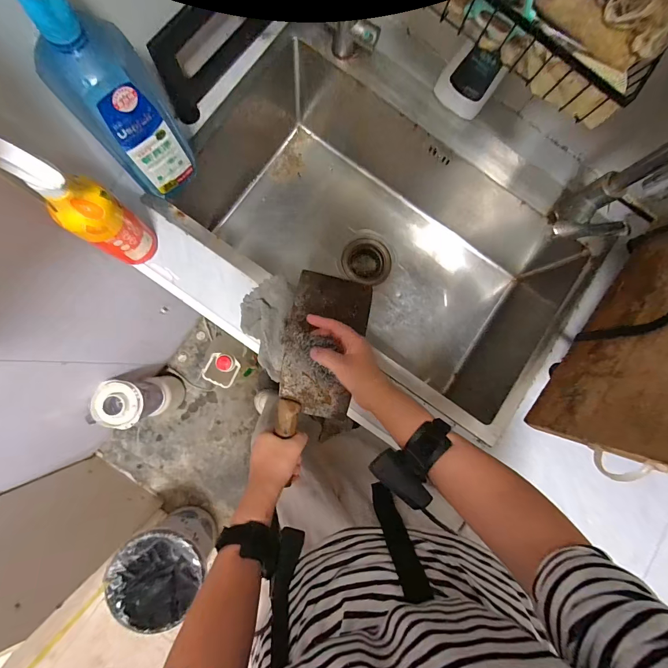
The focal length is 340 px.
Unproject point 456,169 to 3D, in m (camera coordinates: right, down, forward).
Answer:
(0.238, -0.319, 0.662)

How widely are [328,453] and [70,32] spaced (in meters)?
0.927

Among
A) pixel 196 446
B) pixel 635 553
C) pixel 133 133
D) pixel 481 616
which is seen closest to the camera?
pixel 481 616

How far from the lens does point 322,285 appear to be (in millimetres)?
521

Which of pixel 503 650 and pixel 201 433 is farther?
pixel 201 433

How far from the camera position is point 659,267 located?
44.9 cm

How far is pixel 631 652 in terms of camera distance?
20.8 centimetres

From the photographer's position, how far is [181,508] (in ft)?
3.794

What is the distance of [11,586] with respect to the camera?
30.58 inches

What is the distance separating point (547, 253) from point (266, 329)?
561mm

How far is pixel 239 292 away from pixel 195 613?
0.386 meters

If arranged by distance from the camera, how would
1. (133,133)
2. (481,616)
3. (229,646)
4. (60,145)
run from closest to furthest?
1. (481,616)
2. (229,646)
3. (133,133)
4. (60,145)

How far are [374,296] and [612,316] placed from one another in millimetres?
405

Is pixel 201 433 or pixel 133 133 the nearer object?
pixel 133 133

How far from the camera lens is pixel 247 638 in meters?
0.324

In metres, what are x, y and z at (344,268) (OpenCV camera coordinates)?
(0.022, -0.141, 0.738)

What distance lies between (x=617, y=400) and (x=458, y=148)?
1.577ft

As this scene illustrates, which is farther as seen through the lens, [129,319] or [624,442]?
[129,319]

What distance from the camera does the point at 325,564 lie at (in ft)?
1.369

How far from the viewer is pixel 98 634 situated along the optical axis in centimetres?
112.8

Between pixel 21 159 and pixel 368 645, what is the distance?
1.657 ft

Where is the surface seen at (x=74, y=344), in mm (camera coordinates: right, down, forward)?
(-608, 24, 798)

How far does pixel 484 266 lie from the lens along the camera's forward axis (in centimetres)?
75.7
